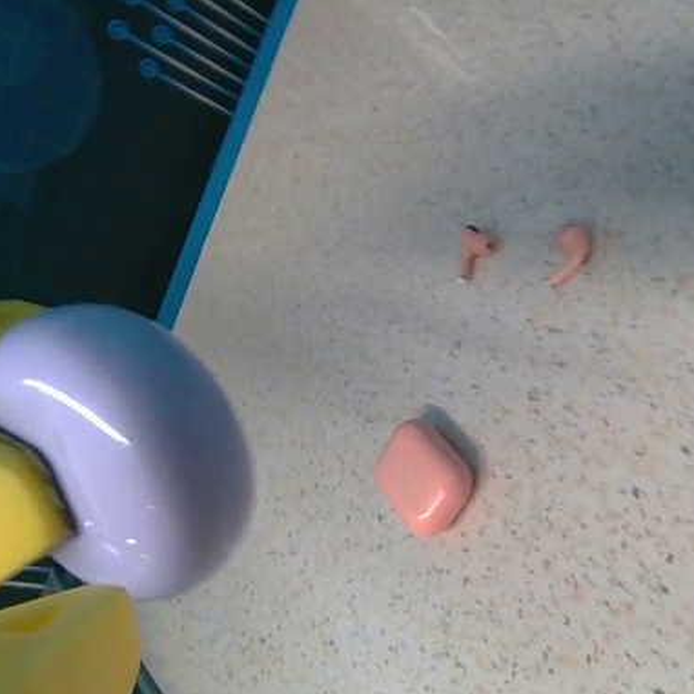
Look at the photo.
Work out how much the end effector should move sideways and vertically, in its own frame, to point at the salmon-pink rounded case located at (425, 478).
right: 0.7 centimetres, down: 13.7 centimetres

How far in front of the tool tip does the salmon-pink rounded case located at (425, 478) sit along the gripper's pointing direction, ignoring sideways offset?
~22.0 centimetres

